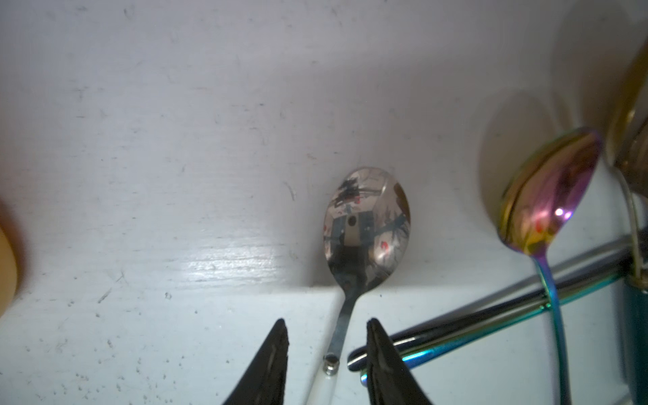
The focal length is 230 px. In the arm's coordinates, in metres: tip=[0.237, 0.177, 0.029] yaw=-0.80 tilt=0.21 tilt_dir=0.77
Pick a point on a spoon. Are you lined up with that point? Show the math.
Spoon: at (366, 227)
Going straight down, the gripper lands at: (323, 300)
Offset right in the picture ≈ 0.017 m
Offset up in the picture ≈ 0.039 m
Picture right, in the arm's axes = (cos(yaw), sin(yaw)) = (cos(-0.80), sin(-0.80)) = (0.697, -0.717)
Picture up, in the arm's axes = (-sin(yaw), cos(yaw)) = (0.717, 0.697)
Move = offset right · picture right + offset up · picture up = 0.017 · (0.697, -0.717) + 0.039 · (0.717, 0.697) = (0.040, 0.015) m
Target = tip + move = (0.237, 0.177) + (0.040, 0.015) = (0.277, 0.192) m
Length of the move = √(0.040² + 0.015²) = 0.043 m
Lined up (within 0.02 m)? 0.043 ≥ 0.02, so no
